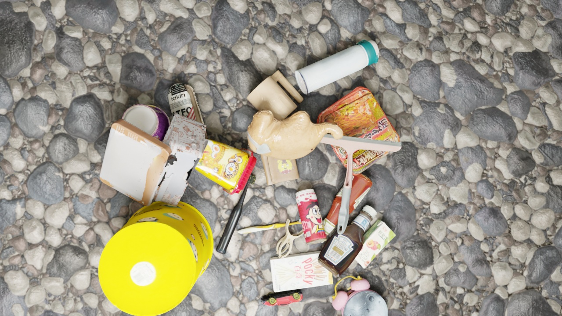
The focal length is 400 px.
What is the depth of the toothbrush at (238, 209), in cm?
102.9
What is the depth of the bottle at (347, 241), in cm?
102.9
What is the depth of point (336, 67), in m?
1.014
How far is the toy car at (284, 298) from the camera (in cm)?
102.5
